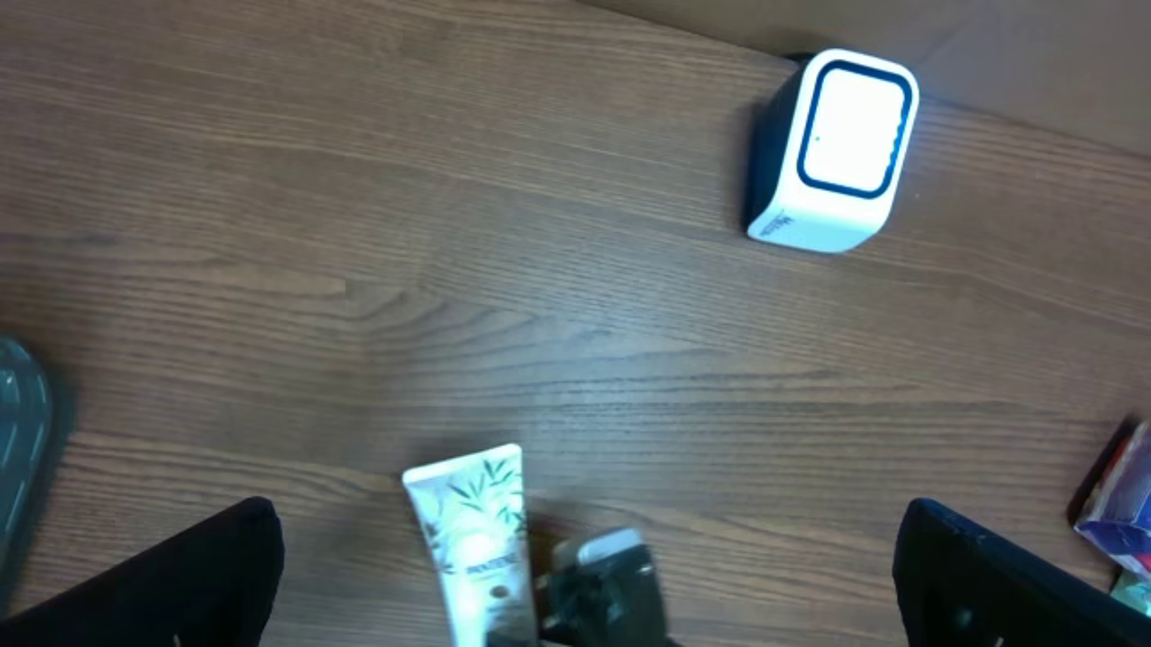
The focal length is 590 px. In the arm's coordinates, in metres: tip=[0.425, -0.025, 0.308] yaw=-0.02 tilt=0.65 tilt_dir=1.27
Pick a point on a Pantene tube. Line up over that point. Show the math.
Pantene tube: pixel (464, 491)
Going straight down, the gripper lands at: (485, 449)
Error right in the image ≈ -0.010 m
Error up in the image ≈ -0.025 m
Image right, in the arm's axes = (cos(yaw), sin(yaw)) = (cos(-0.02), sin(-0.02)) = (1.000, -0.020)
Image up, in the arm's axes = (-sin(yaw), cos(yaw)) = (0.020, 1.000)
Move = error right × image right + error up × image up = -0.010 × (1.000, -0.020) + (-0.025) × (0.020, 1.000) = (-0.011, -0.025) m
Target = tip + move = (0.425, -0.025) + (-0.011, -0.025) = (0.414, -0.050) m
Distance to move = √((-0.011)² + (-0.025)²) = 0.027 m
Lined up already (within 0.02 m)? 0.027 ≥ 0.02, so no
